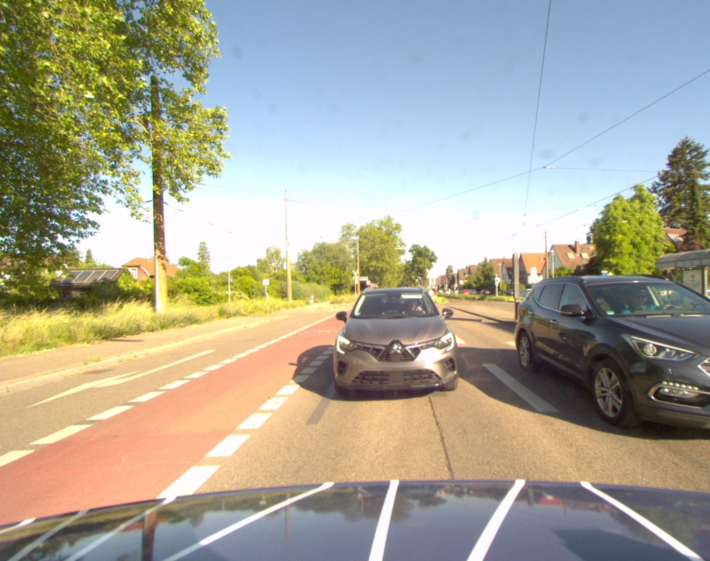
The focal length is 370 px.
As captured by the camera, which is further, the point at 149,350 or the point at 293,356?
the point at 149,350

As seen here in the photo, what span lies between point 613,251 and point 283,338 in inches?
1526

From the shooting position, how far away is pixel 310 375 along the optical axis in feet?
24.9

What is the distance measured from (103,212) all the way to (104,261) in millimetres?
70421

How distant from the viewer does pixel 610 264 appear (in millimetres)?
38298

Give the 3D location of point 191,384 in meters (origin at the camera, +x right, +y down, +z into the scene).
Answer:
(-3.02, 1.97, 7.28)

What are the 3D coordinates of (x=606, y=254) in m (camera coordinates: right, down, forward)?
(27.77, -2.85, 38.14)

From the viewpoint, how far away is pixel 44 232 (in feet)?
45.6

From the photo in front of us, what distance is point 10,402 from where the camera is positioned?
6.87 metres

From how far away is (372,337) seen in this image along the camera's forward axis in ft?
16.9

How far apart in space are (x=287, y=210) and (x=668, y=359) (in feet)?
109

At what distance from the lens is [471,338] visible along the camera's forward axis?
11.7 m

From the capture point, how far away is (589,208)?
106 ft

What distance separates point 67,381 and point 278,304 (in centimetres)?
2136

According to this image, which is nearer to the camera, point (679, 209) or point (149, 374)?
point (149, 374)

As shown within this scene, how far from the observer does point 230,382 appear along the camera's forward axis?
7323 mm

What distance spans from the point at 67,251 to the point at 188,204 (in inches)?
167

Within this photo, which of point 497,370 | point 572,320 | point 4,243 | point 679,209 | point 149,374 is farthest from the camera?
point 679,209

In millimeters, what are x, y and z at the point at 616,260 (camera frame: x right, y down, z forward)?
(27425, -2063, 36225)

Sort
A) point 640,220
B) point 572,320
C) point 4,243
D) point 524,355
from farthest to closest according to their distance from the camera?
point 640,220
point 4,243
point 524,355
point 572,320

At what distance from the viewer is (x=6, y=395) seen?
6.96m

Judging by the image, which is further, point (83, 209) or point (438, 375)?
point (83, 209)

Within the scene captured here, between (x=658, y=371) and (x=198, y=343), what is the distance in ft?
41.9
